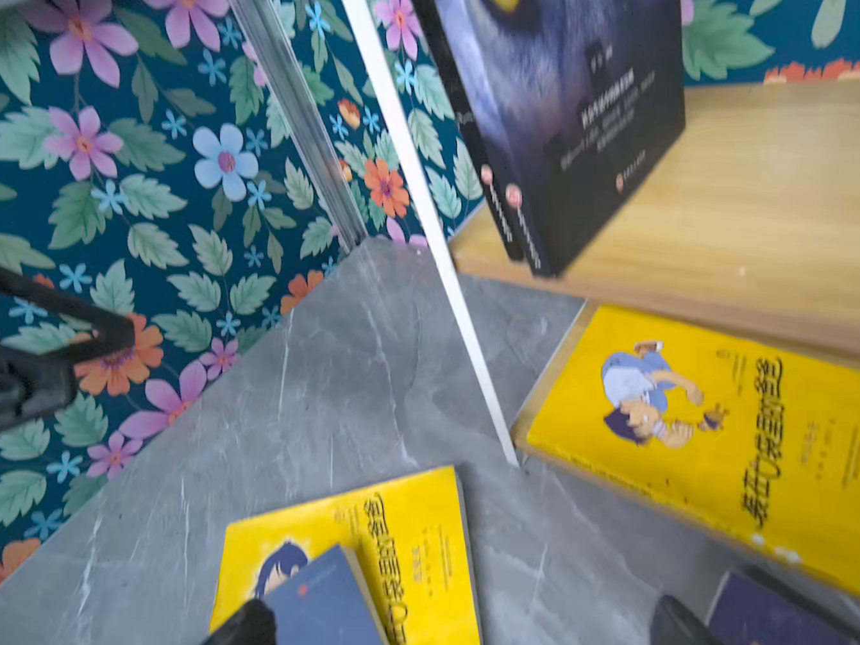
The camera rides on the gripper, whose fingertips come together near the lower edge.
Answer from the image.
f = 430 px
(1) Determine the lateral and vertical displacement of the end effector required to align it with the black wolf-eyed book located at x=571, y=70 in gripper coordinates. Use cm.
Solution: You'd move 5 centimetres to the right and 11 centimetres up.
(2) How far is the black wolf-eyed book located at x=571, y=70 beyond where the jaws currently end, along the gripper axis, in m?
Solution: Approximately 0.15 metres.
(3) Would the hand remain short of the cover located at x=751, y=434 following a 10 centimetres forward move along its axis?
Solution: yes
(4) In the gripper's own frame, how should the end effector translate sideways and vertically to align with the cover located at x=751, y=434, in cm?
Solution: In the end effector's frame, pointing the fingers straight at the cover located at x=751, y=434 calls for a shift of 20 centimetres to the right and 8 centimetres down.
